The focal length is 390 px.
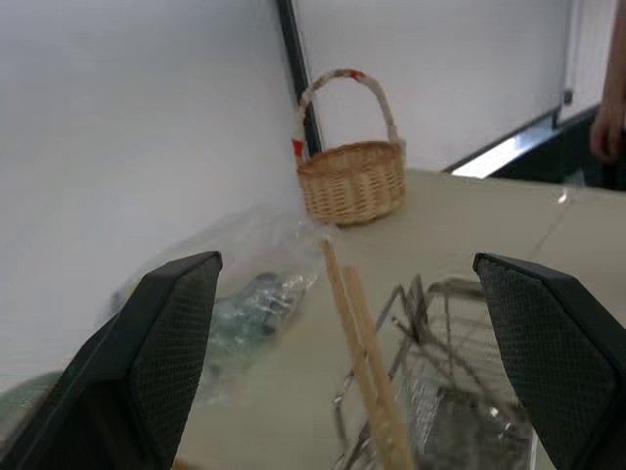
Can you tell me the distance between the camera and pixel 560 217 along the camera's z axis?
0.593 metres

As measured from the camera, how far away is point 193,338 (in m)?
0.081

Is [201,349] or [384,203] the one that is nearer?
[201,349]

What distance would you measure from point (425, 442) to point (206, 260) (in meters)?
0.293

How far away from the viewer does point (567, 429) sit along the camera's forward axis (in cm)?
6.8

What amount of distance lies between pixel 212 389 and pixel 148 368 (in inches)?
16.15

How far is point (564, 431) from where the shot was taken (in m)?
0.068

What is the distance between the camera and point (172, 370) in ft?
0.232

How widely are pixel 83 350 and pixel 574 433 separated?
0.084 meters

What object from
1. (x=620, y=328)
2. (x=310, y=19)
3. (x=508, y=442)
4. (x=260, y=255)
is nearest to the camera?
(x=620, y=328)

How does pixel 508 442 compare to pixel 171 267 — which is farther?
pixel 508 442

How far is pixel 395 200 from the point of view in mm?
687

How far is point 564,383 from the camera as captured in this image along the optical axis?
2.68 inches

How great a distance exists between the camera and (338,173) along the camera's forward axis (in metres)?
0.649

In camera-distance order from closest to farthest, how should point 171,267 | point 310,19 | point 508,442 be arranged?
point 171,267
point 508,442
point 310,19

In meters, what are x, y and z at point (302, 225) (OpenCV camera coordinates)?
(-0.013, -0.015, 0.545)

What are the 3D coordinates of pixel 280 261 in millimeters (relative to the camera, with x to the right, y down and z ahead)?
(-42, 33, 505)

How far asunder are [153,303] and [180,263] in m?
0.019

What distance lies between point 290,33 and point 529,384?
0.879 meters

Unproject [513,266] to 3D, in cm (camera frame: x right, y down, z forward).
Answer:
(4.6, 0.7, 8.9)

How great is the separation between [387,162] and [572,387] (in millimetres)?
624

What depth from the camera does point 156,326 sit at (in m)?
0.066

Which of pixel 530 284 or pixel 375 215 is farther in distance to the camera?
pixel 375 215
